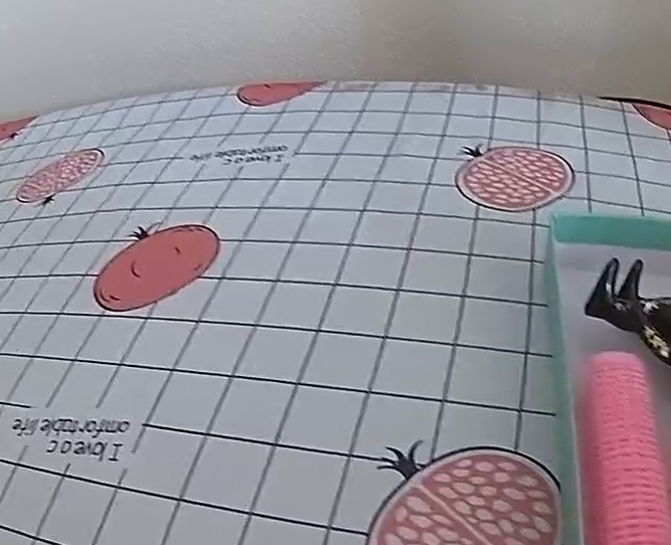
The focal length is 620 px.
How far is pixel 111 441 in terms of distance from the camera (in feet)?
0.78

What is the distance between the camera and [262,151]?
1.302 feet

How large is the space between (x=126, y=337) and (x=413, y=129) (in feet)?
0.72

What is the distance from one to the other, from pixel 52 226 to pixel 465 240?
0.26 m

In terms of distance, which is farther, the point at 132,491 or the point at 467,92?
the point at 467,92

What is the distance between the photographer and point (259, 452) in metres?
0.22

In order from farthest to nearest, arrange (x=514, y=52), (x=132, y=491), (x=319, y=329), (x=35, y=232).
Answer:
(x=514, y=52) > (x=35, y=232) > (x=319, y=329) > (x=132, y=491)

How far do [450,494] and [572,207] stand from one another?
0.595 feet

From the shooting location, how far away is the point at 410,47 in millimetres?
503

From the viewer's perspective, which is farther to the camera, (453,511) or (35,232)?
(35,232)

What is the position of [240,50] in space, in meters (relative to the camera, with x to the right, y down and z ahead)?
(-0.091, -0.210, 0.549)

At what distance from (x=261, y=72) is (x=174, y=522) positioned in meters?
0.45

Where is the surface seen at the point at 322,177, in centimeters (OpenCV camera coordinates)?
(-0.8, -5.6, 35.9)

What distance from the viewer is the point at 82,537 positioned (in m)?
0.21

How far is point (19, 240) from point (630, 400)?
371 millimetres

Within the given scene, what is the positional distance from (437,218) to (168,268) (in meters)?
0.14

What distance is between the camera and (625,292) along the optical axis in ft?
0.73

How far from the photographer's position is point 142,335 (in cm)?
28.3

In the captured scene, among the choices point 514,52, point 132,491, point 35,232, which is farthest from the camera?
point 514,52

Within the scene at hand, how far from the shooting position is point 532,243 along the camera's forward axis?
0.29m

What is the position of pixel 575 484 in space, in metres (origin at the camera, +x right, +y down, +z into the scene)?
(0.069, 0.059, 0.161)

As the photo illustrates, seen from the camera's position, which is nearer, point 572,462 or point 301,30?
point 572,462

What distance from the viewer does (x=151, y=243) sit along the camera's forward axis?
13.34 inches
